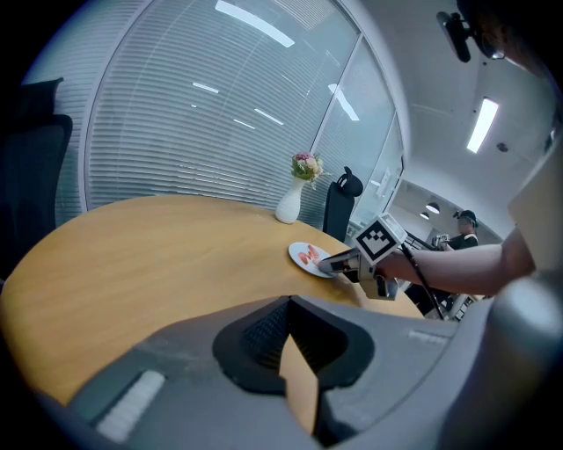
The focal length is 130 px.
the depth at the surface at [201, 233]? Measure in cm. roughly 29.1 cm
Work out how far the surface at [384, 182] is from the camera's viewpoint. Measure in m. roughly 1.859 m
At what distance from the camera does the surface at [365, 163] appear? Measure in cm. roughly 120.9 cm
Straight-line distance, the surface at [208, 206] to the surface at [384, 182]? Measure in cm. roughly 252.2 cm
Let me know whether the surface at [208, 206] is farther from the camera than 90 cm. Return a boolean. false
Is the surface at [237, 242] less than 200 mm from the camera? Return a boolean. false
